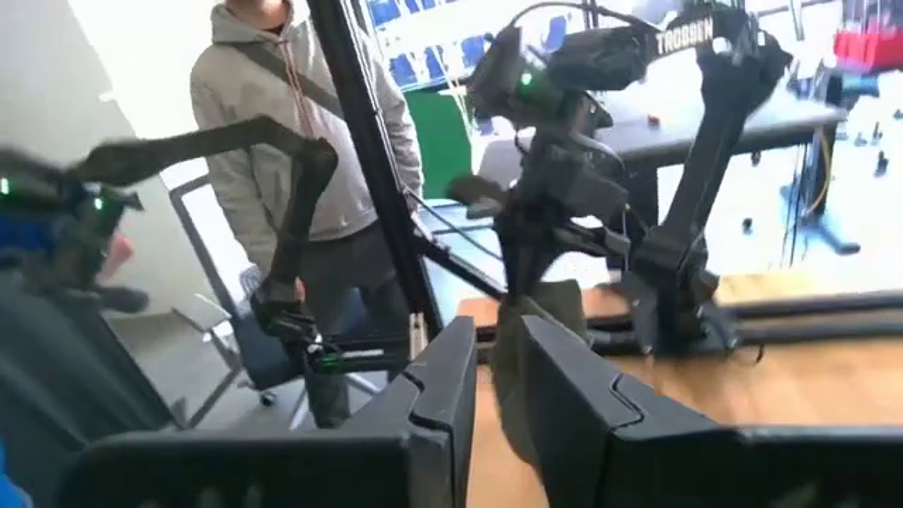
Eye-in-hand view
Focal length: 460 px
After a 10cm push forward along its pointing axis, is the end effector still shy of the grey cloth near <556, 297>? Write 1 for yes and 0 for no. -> 1
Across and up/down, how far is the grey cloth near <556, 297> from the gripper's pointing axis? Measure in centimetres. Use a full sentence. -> It's 8.0cm to the right and 13.4cm down in the gripper's frame.
